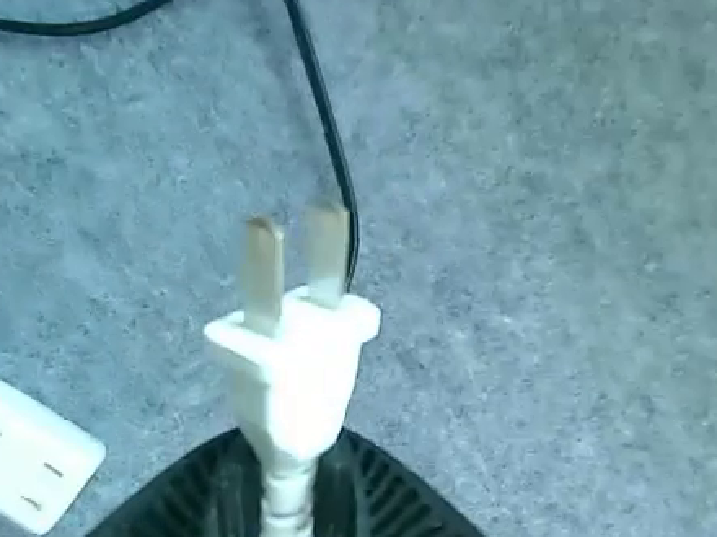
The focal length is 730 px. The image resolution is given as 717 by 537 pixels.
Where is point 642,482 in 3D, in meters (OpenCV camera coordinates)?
(0.101, 0.076, 0.260)

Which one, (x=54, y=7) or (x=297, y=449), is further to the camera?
(x=54, y=7)

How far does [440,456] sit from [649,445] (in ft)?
0.247

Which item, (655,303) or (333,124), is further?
(655,303)

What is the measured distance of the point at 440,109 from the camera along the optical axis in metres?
0.243

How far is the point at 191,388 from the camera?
0.238 meters

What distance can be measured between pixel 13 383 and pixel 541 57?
20.0 centimetres

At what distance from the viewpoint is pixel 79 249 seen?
0.231 meters

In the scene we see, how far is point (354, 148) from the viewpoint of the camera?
0.787 feet

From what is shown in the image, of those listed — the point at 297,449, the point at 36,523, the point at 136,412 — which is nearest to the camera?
the point at 297,449

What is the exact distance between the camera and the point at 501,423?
0.829ft

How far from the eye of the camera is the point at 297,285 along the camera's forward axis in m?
0.239

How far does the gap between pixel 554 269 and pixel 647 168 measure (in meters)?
0.046

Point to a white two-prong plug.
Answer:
(294, 355)

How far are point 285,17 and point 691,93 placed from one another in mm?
137

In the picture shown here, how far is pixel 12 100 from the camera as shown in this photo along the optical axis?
22.6cm

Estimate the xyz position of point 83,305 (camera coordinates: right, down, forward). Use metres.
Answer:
(-0.088, 0.012, 0.233)

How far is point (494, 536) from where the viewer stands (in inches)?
10.05
